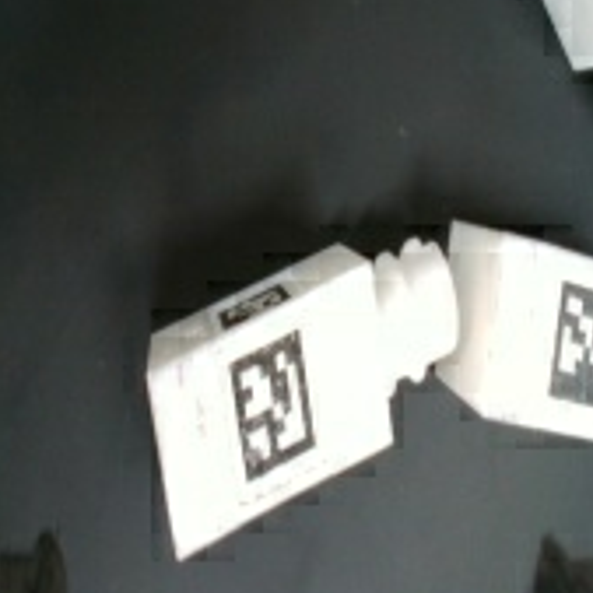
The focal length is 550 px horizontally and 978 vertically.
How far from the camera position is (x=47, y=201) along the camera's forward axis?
16.1 centimetres

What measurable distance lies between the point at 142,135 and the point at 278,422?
6.5cm

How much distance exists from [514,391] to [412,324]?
3.2 centimetres

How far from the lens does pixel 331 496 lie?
0.19m

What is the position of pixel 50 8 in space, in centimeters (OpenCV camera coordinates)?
(-7.1, -4.7, 15.7)

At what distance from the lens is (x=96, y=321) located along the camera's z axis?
0.548 feet

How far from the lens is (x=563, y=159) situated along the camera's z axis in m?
0.20

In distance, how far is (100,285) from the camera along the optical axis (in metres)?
0.17

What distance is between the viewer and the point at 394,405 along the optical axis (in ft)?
0.63

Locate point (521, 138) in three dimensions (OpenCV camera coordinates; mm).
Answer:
(76, -30, 192)

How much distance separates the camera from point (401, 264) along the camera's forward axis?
0.17m

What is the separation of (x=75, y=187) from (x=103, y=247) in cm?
1.3

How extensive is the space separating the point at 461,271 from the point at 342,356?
49mm

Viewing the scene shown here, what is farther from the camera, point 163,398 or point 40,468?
point 40,468

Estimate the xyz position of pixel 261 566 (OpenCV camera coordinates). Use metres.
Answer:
(-0.012, 0.051, 0.185)

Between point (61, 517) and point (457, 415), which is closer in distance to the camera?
point (61, 517)

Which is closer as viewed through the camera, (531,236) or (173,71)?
(173,71)

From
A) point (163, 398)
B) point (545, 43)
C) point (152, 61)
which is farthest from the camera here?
point (545, 43)

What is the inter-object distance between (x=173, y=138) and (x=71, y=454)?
6.3 cm

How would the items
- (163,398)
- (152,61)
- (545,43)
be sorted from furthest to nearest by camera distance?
1. (545,43)
2. (152,61)
3. (163,398)

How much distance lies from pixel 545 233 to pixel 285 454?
0.11m

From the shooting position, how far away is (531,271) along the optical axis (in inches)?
6.41

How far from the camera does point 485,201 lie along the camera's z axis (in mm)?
192
